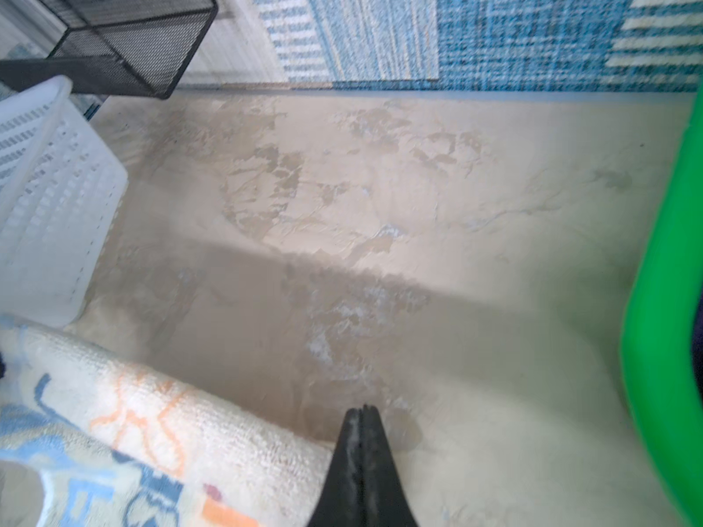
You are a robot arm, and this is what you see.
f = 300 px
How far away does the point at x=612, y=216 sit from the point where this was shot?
19.4 cm
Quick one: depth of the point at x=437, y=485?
17.0 cm
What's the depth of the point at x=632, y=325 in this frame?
9.4 cm
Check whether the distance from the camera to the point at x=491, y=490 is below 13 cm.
no
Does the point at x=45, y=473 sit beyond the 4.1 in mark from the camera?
yes
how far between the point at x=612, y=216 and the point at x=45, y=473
41.2 cm
